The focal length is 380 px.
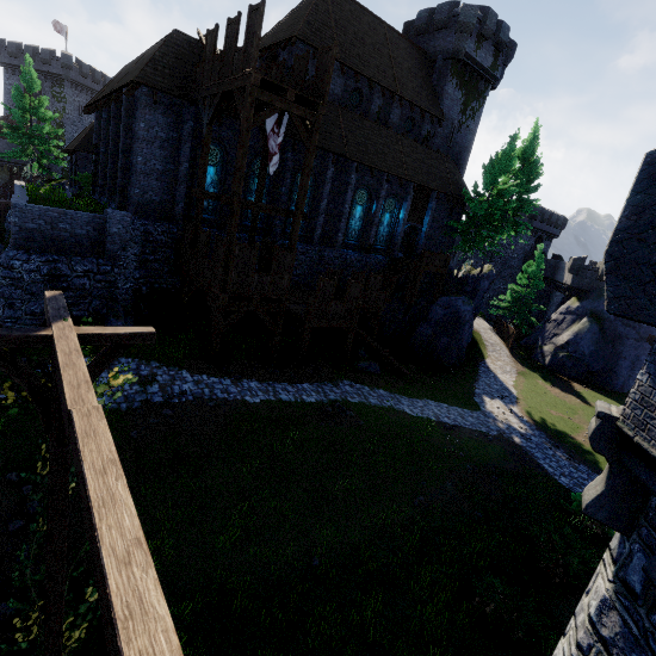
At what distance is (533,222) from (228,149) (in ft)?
161

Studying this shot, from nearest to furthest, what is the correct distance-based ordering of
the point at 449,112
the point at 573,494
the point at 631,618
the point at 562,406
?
the point at 631,618 < the point at 573,494 < the point at 562,406 < the point at 449,112

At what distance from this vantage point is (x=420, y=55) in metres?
32.4

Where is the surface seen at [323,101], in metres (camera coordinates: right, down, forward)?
(-0.15, -8.97, 15.01)

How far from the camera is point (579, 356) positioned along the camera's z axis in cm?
3752

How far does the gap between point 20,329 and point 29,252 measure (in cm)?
1432

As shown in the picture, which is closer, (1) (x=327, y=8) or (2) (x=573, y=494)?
(2) (x=573, y=494)

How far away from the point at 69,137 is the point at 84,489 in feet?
236

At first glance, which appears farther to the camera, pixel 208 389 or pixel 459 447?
pixel 459 447

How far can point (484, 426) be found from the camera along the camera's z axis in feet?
76.0

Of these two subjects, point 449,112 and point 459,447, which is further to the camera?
point 449,112

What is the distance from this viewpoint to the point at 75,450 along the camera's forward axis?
3.29m

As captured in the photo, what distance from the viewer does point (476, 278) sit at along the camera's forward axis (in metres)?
35.5

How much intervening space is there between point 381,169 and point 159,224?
15.3 meters

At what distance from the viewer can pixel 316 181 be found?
953 inches

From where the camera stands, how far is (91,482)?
9.31ft

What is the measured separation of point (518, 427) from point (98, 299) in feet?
81.6

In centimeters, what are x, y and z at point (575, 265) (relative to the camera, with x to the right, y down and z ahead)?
(2760, -698, 4237)

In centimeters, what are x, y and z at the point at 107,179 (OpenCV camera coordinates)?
(-1262, -853, 2180)

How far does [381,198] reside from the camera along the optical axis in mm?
27460

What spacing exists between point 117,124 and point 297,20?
13391 millimetres

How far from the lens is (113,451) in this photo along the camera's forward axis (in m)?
3.20

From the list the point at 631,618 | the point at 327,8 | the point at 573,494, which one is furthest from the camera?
the point at 327,8
